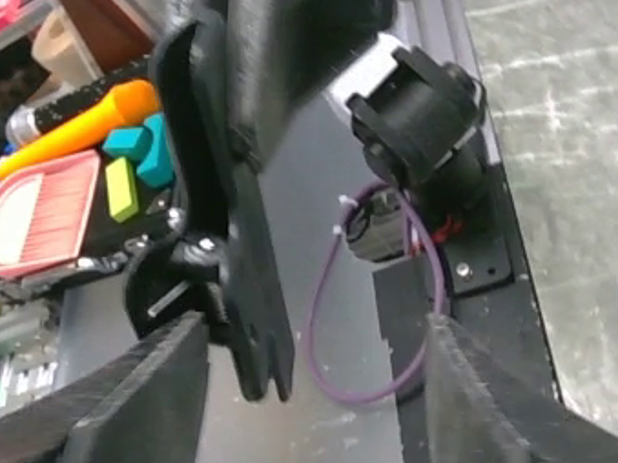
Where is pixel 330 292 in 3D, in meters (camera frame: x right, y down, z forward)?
(0.019, 0.053, 0.623)

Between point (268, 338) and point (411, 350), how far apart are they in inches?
16.16

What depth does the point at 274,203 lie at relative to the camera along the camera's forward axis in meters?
0.718

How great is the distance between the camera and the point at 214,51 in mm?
140

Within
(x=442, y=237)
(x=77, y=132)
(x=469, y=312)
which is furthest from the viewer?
(x=77, y=132)

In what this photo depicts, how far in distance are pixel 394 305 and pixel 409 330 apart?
27 millimetres

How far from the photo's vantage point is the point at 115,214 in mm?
718

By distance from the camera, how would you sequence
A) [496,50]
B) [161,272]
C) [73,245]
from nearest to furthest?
[161,272] < [496,50] < [73,245]

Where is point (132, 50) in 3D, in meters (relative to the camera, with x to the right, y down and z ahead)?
(-0.197, -0.203, 0.812)

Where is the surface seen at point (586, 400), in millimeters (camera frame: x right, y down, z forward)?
(185, 113, 468)

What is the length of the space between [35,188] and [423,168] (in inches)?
19.21

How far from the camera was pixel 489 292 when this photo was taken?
0.546 meters

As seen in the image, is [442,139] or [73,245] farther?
[73,245]

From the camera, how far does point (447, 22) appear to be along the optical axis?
28.66 inches

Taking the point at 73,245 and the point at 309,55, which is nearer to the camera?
the point at 309,55

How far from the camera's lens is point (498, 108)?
0.639m

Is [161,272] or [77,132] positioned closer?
[161,272]

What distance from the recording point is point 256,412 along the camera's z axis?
0.597 metres

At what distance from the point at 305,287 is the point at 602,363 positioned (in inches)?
10.41

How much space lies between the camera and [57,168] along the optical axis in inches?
31.97

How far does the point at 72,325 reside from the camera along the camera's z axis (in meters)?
0.786

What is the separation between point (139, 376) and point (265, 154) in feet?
0.182
